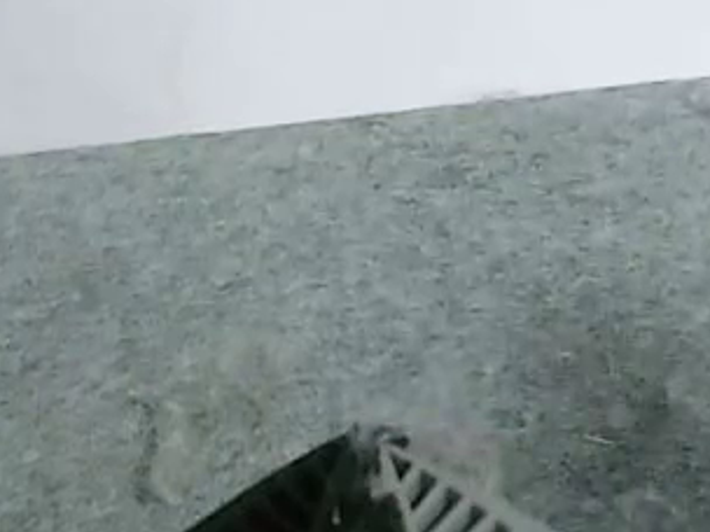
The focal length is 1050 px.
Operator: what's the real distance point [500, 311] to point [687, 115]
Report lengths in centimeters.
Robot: 14.4
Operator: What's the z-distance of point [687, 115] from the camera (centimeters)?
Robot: 42.4
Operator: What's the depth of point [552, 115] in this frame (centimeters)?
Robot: 44.2
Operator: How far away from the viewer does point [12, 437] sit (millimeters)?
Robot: 323
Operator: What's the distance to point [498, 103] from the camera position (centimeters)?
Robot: 45.6
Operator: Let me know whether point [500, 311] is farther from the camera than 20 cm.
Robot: yep
